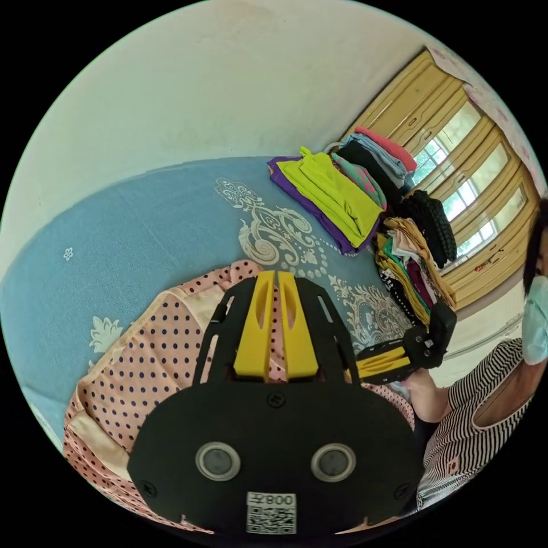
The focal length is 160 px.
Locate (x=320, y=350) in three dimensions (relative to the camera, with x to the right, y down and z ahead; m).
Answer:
(0.021, 0.033, 0.069)

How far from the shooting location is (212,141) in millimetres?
390

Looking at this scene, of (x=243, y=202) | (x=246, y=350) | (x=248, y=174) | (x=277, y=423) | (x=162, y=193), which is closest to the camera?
(x=277, y=423)

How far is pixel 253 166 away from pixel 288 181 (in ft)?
0.546

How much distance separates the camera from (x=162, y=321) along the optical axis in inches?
7.88

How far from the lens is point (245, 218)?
0.377 metres

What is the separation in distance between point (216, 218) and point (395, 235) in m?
0.723

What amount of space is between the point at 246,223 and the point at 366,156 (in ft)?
2.684

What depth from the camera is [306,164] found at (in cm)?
51.8

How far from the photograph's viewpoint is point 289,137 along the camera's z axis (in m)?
0.639

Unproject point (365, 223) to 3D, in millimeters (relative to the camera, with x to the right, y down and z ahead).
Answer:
(332, -207, 524)

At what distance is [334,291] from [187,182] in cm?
49.1

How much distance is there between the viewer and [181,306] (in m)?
0.224

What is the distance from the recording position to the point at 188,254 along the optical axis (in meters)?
0.268

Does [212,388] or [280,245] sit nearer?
[212,388]

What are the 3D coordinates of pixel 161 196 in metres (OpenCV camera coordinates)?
(-0.266, -0.191, 0.286)

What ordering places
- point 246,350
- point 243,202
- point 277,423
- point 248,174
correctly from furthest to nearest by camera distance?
1. point 248,174
2. point 243,202
3. point 246,350
4. point 277,423

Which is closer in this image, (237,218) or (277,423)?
(277,423)

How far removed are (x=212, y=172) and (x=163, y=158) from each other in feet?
0.530

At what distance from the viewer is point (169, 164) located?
33.9cm

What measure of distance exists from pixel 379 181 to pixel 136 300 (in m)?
1.072

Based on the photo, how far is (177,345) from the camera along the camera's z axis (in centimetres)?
19.7

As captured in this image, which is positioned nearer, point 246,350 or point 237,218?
point 246,350
